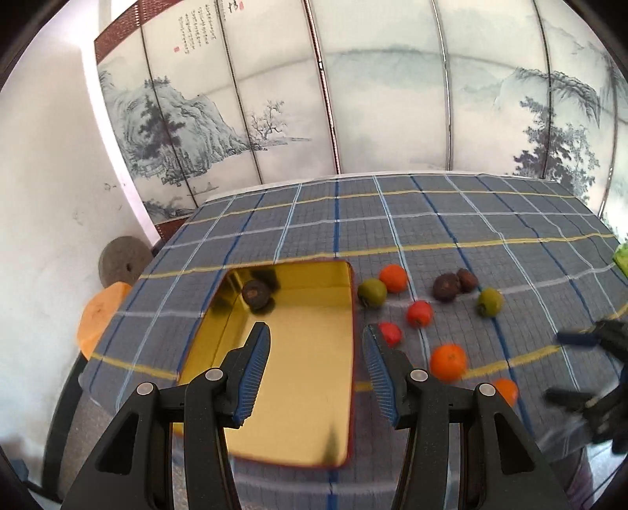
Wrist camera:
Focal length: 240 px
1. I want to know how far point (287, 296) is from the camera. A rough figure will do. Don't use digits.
thirty-four centimetres
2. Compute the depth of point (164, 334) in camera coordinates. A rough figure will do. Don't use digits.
thirty-two centimetres
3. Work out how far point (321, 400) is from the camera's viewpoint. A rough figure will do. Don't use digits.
twenty-two centimetres
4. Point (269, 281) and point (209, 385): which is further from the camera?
point (269, 281)
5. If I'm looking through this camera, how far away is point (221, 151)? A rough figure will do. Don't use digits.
one hundred sixteen centimetres
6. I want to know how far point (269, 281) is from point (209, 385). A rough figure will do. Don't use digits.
twenty-eight centimetres
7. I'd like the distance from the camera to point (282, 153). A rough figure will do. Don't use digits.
one hundred eight centimetres
